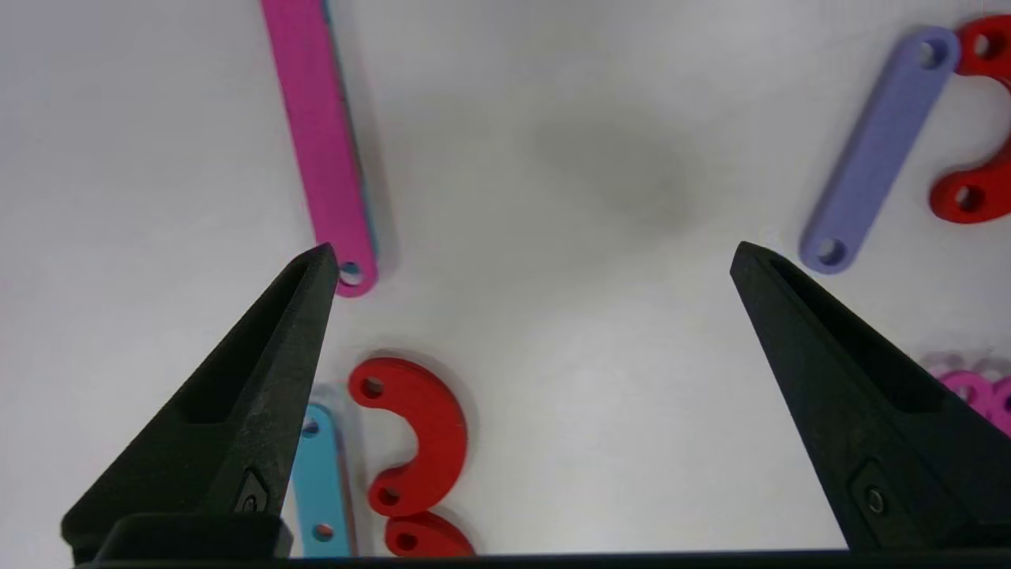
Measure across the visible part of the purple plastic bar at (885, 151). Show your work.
True size: about 2.0 cm
Endpoints: (852, 134), (904, 161)
Size in pixels = sqrt((904 - 852)^2 + (161 - 134)^2) = 59 px
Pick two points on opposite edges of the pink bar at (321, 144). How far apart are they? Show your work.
True size: about 2.1 cm
Endpoints: (295, 151), (352, 138)
Size in pixels = sqrt((352 - 295)^2 + (151 - 138)^2) = 58 px
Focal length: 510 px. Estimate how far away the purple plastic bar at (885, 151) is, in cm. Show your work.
Distance from the camera = focal length * true size / size in pixels = 510 * 2.0 / 59 = 17.3 cm
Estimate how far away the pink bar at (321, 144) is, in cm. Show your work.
Distance from the camera = focal length * true size / size in pixels = 510 * 2.1 / 58 = 18.5 cm
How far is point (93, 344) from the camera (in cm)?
21.7
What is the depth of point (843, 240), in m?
0.18
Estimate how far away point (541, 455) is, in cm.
21.7
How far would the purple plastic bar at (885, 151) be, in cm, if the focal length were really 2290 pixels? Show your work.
Distance from the camera = focal length * true size / size in pixels = 2290 * 2.0 / 59 = 77.6 cm
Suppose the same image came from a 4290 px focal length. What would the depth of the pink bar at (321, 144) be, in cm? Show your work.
Distance from the camera = focal length * true size / size in pixels = 4290 * 2.1 / 58 = 155.3 cm
